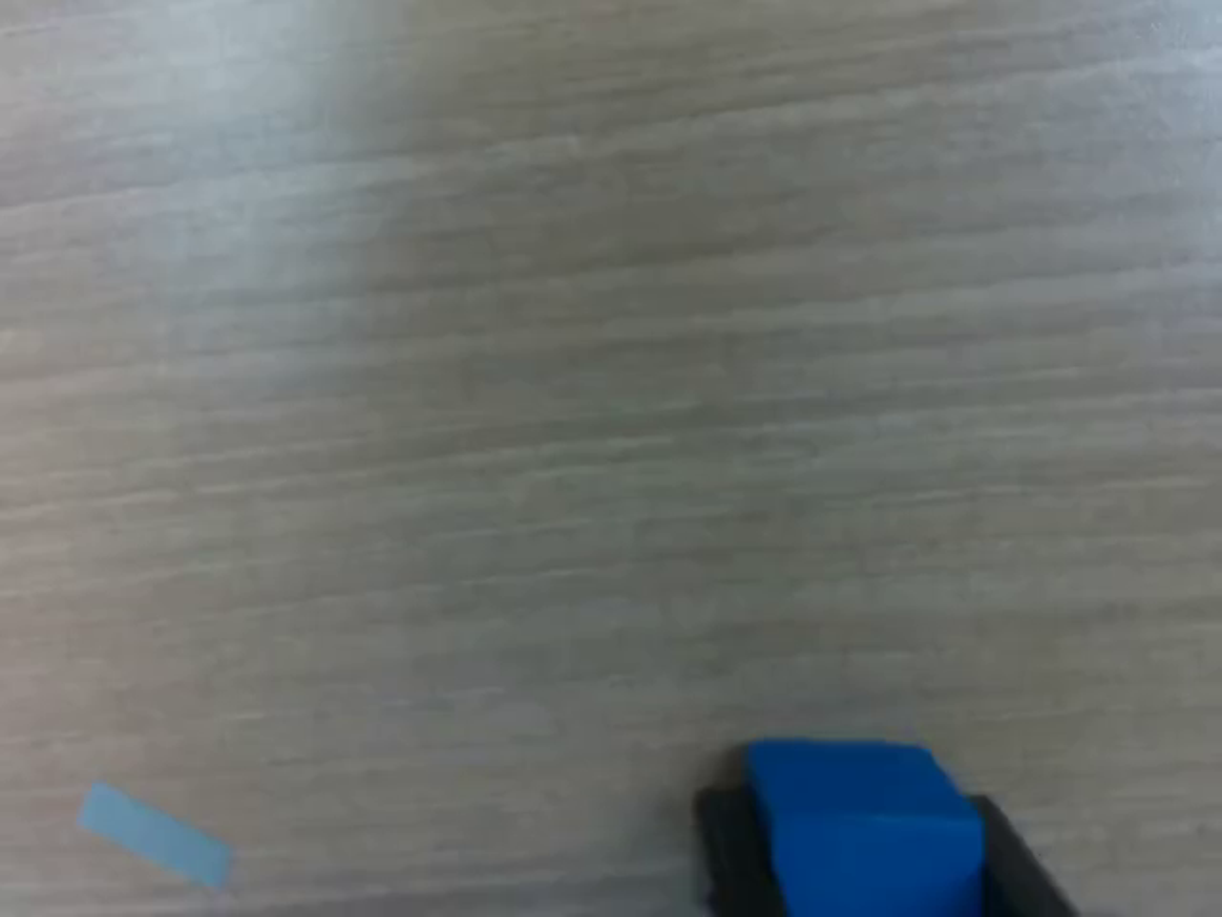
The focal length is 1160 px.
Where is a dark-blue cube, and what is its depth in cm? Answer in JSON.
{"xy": [871, 830], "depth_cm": 13.8}
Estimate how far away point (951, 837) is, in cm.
13.7
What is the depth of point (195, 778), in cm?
17.3
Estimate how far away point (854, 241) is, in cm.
15.8
